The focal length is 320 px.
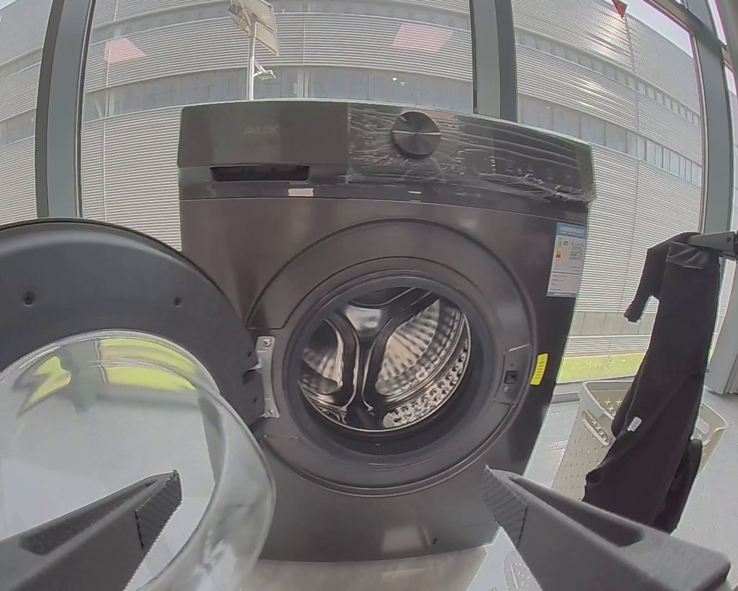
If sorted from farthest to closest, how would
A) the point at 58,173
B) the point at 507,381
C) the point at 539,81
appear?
the point at 539,81 → the point at 58,173 → the point at 507,381

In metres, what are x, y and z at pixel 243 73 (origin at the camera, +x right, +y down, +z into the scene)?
(-0.397, -0.756, 0.904)

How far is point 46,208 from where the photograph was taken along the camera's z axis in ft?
2.373

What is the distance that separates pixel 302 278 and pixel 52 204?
1054mm

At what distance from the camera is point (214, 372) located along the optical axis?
1.029 ft

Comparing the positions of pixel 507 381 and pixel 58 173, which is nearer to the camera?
pixel 507 381

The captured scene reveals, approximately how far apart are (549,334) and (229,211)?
0.505 m

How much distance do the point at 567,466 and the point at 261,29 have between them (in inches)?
63.13

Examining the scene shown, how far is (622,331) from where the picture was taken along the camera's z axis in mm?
1374

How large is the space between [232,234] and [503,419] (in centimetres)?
51.8

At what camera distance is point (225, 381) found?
330 mm

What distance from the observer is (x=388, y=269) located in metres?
0.428

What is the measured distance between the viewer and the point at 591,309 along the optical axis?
1.301m

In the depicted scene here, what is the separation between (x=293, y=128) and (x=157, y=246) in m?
0.219

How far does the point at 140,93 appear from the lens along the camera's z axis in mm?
845

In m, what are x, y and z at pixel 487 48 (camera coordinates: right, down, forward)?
(0.413, -0.816, 0.899)

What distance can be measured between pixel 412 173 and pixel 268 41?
36.90 inches

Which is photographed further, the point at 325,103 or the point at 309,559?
the point at 309,559

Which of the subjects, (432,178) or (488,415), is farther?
(488,415)

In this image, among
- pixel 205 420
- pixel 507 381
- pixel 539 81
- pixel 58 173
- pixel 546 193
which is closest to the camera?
pixel 205 420

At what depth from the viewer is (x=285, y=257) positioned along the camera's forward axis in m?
0.397

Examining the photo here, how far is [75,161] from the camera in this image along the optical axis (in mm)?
817

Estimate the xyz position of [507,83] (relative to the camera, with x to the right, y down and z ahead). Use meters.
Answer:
(0.448, -0.665, 0.881)
